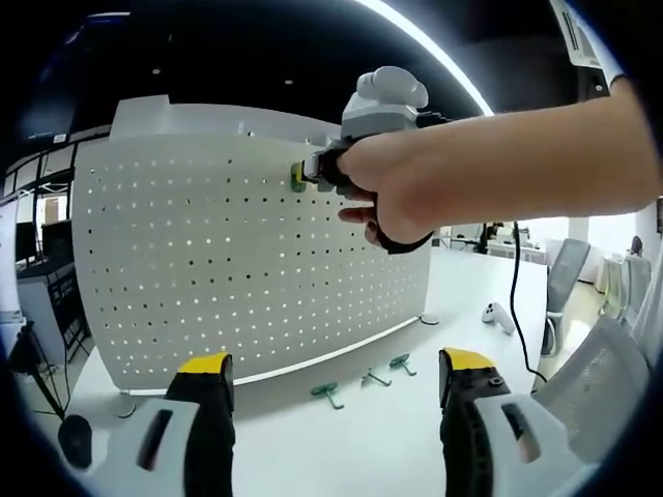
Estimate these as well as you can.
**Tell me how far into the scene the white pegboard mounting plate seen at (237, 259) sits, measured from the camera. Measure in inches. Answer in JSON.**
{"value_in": 10.6}

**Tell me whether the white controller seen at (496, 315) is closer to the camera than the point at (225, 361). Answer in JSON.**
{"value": false}

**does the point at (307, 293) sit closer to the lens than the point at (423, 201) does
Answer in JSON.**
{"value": false}

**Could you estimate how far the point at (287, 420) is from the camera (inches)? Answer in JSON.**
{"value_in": 8.9}

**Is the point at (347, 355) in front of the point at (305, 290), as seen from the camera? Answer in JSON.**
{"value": false}

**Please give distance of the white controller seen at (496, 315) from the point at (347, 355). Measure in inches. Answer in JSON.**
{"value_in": 16.2}

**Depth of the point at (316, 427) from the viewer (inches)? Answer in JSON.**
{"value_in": 8.7}

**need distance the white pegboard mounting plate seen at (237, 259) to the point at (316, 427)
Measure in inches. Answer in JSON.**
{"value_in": 9.8}

